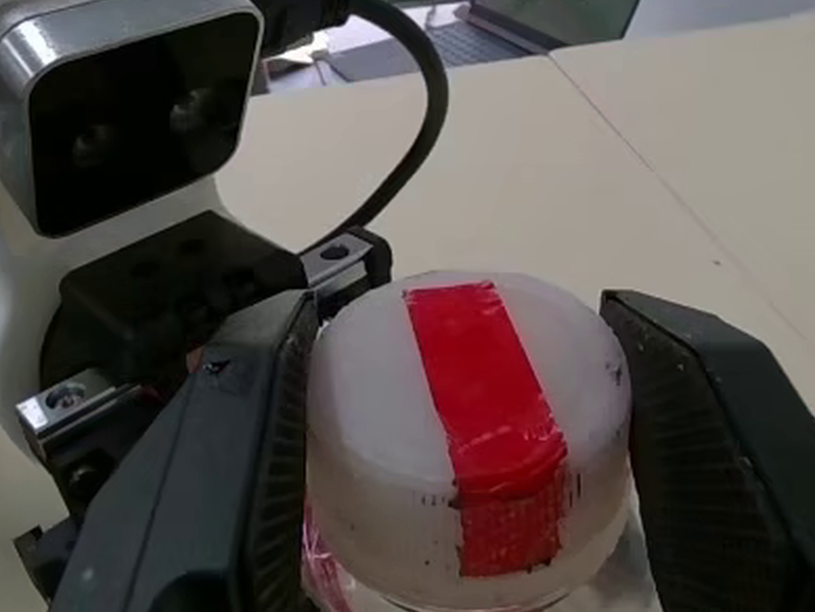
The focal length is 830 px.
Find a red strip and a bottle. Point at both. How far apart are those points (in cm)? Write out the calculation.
Red strip: pixel (505, 439), depth: about 8.2 cm
Bottle: pixel (478, 562), depth: about 8.3 cm
Difference in the image plane: about 1.3 cm
Depth difference = 8.3 - 8.2 = 0.1 cm
Distance = sqrt(difference in the image plane^2 + depth difference^2) = sqrt(1.3^2 + 0.1^2) = 1.3 cm
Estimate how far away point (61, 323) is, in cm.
16.6
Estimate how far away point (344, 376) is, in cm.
9.2
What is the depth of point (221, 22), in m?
0.129
